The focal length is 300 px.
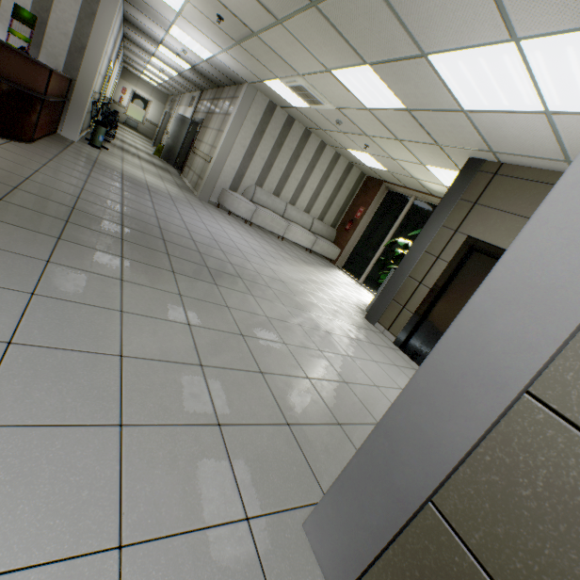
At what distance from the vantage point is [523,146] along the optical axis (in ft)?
12.7

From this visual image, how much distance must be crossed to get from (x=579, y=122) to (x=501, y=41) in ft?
4.00

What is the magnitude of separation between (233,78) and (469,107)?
6831mm

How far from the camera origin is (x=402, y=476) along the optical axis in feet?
3.66

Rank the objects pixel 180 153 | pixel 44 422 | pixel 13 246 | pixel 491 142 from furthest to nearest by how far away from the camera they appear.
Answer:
1. pixel 180 153
2. pixel 491 142
3. pixel 13 246
4. pixel 44 422

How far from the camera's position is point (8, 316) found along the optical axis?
5.38 feet

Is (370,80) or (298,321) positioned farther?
(370,80)

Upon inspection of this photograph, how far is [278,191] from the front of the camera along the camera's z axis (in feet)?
31.7

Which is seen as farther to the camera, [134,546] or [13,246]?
[13,246]

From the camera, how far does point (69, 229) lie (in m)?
2.92

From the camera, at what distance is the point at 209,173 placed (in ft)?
28.0

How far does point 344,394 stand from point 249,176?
788 cm

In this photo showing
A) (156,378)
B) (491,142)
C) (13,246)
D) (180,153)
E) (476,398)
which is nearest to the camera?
(476,398)

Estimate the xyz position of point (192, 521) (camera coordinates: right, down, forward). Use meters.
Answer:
(-0.38, 0.92, 1.20)

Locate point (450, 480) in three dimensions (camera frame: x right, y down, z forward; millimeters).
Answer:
(546, 647, 1018)

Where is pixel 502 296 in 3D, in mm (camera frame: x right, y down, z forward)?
(722, 21, 1014)

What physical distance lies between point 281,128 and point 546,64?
7251 millimetres

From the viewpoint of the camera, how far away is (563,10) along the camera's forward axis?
2.08 meters

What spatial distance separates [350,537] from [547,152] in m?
4.74

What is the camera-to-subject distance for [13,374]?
1.37 meters

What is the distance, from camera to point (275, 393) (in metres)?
2.23

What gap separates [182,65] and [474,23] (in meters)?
10.5

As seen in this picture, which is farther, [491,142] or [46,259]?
[491,142]
